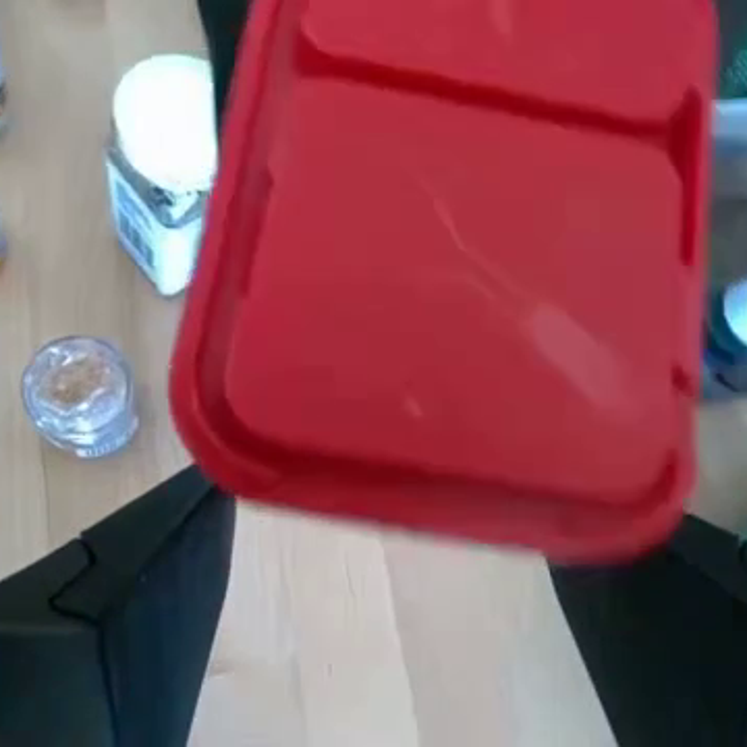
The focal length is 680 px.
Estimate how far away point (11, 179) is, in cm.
31.1
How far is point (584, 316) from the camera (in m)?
0.06
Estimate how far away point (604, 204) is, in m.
0.06
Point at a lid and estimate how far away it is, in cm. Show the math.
Position in the image: (291, 467)
Edges: (199, 259), (702, 285)
Apparent size = √((702 - 199)² + (285 - 259)²) = 504 px
Physical size ≈ 4.6 cm
Depth = focal length · physical size / apparent size = 680 · 4.6 / 504 = 6.2 cm
